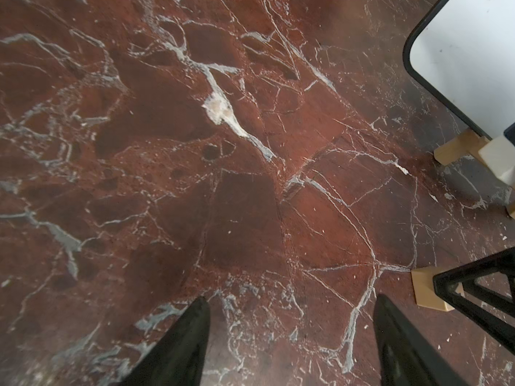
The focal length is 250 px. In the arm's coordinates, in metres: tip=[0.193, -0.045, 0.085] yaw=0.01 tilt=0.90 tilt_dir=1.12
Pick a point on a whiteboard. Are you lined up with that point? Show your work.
Whiteboard: at (482, 47)
Spot straight below the gripper: (232, 281)
Error right in the picture ≈ 0.178 m
Error up in the picture ≈ 0.175 m
Picture right, in the arm's axes = (cos(yaw), sin(yaw)) = (cos(0.01), sin(0.01)) = (1.000, 0.010)
Picture up, in the arm's axes = (-sin(yaw), cos(yaw)) = (-0.010, 1.000)
Move = error right × picture right + error up × picture up = 0.178 × (1.000, 0.010) + 0.175 × (-0.010, 1.000) = (0.176, 0.177) m
New position = tip + move = (0.193, -0.045) + (0.176, 0.177) = (0.369, 0.132) m
Distance to move = √(0.176² + 0.177²) = 0.250 m
Lined up (within 0.02 m)? 0.250 ≥ 0.02, so no
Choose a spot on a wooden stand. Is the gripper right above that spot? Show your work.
Wooden stand: at (464, 145)
Spot straight below the gripper: (232, 281)
Error right in the picture ≈ 0.229 m
Error up in the picture ≈ 0.119 m
Picture right, in the arm's axes = (cos(yaw), sin(yaw)) = (cos(0.01), sin(0.01)) = (1.000, 0.010)
Picture up, in the arm's axes = (-sin(yaw), cos(yaw)) = (-0.010, 1.000)
Move = error right × picture right + error up × picture up = 0.229 × (1.000, 0.010) + 0.119 × (-0.010, 1.000) = (0.228, 0.121) m
New position = tip + move = (0.193, -0.045) + (0.228, 0.121) = (0.421, 0.076) m
Distance to move = √(0.228² + 0.121²) = 0.258 m
Lined up (within 0.02 m)? 0.258 ≥ 0.02, so no
